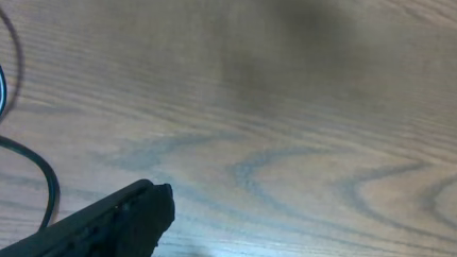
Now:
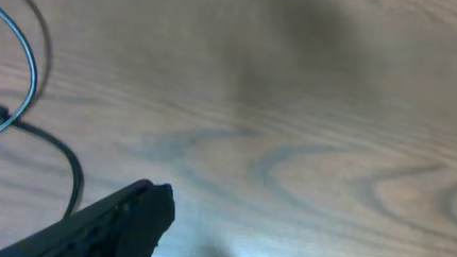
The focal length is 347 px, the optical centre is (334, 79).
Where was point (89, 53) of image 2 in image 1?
[63, 61]
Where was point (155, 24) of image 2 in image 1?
[131, 30]
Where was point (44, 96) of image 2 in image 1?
[15, 107]
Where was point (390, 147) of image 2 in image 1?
[373, 146]
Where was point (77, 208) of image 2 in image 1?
[53, 220]
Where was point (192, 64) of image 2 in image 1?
[170, 69]
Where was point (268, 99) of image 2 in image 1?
[248, 102]
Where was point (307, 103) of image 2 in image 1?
[288, 105]
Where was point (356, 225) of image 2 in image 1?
[340, 226]
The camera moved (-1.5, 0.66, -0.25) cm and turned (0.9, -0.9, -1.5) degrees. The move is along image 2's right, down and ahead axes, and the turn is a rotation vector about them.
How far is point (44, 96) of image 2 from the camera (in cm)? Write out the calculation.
In image 1: (15, 107)
Lens distortion: too large to triangulate
Depth ≈ 31.1 cm
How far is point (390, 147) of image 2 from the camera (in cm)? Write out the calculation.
In image 1: (373, 146)
Lens distortion: small
Without the rotation = (373, 146) rotated by (-0.9, 0.9, 1.5) degrees = (377, 153)
Parallax in x = 377 - 390 = -13 px
Pixels from centre = 377 - 334 = 43 px
Depth = (focal length * move right - pixels from centre * move ahead) / parallax = (347 * (-1.5) - 43 * (-0.25)) / (-13) = (-520.5 - (-10.75)) / (-13) = -509.75 / (-13) = 39.2 cm
